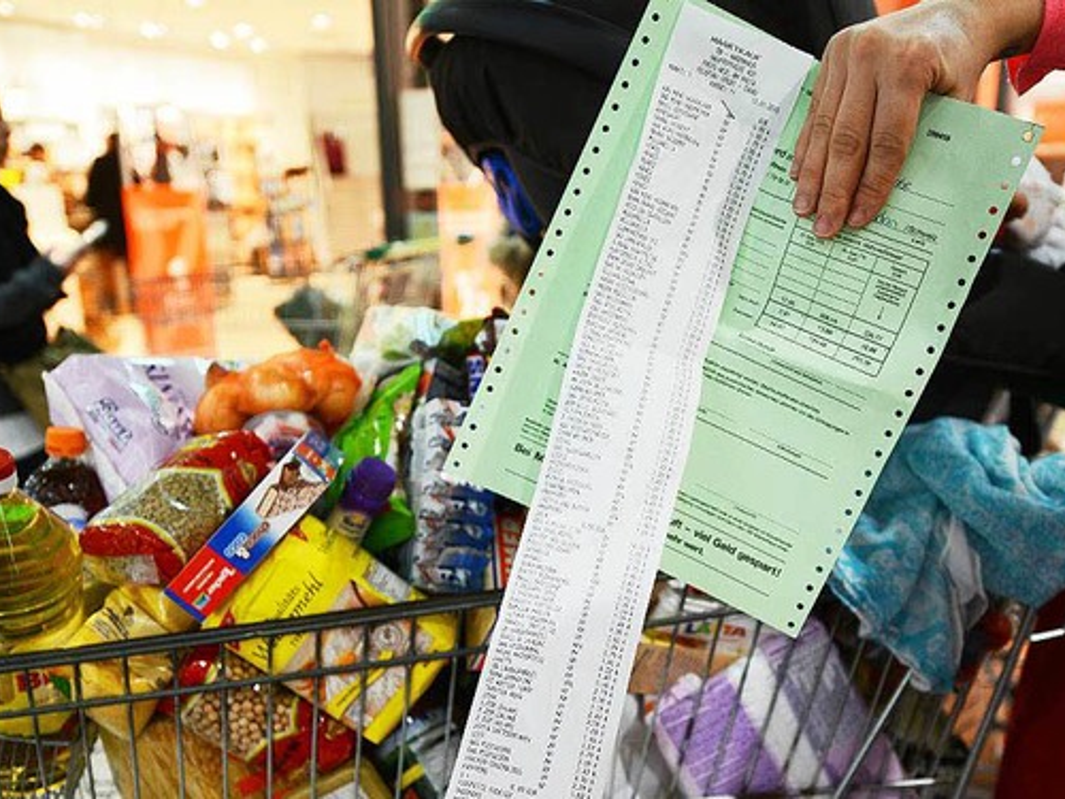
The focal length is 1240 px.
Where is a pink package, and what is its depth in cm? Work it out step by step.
Position in the image: (126, 410)
Endpoints: (50, 410), (194, 410)
Size in pixels = 194 - 50 = 144 px
Real size ≈ 20.1 cm
Depth = focal length · real size / size in pixels = 1240 · 20.1 / 144 = 173.1 cm
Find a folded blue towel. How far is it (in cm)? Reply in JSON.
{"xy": [989, 518], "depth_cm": 159.4}
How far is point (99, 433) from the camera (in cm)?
169.3
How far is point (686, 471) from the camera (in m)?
1.264
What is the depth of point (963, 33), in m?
1.232
